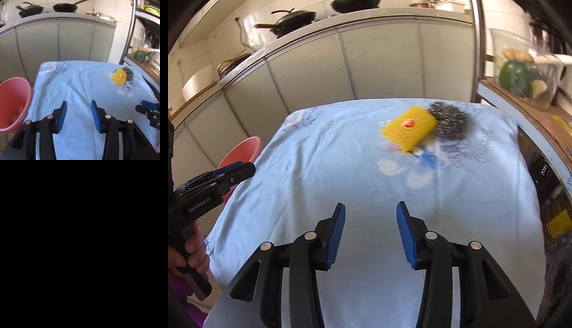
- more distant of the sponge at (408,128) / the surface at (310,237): The sponge at (408,128)
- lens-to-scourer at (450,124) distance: 203 millimetres
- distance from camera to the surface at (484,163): 175 millimetres
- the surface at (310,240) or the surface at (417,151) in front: The surface at (310,240)
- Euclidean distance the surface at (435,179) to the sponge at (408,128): 81 millimetres
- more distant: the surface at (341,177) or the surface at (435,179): The surface at (341,177)
